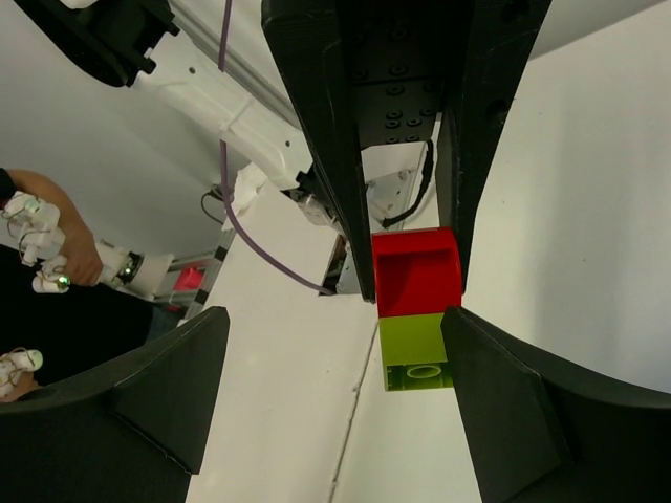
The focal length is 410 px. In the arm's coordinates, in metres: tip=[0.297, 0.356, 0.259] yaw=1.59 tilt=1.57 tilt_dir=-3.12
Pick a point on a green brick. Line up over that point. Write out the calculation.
Green brick: at (415, 364)
Spot straight below the gripper: (371, 338)
Gap right in the picture ≈ 0.014 m
Gap up in the picture ≈ -0.013 m
Picture right, in the arm's axes = (cos(yaw), sin(yaw)) = (cos(1.59), sin(1.59)) = (-0.019, 1.000)
Picture up, in the arm's axes = (-sin(yaw), cos(yaw)) = (-1.000, -0.019)
Move = gap right * picture right + gap up * picture up = 0.014 * (-0.019, 1.000) + (-0.013) * (-1.000, -0.019) = (0.013, 0.014) m
Goal = tip + move = (0.297, 0.356) + (0.013, 0.014) = (0.310, 0.370) m
Distance to move = sqrt(0.013^2 + 0.014^2) = 0.019 m
Already lined up (within 0.02 m)? 0.019 < 0.02, so yes
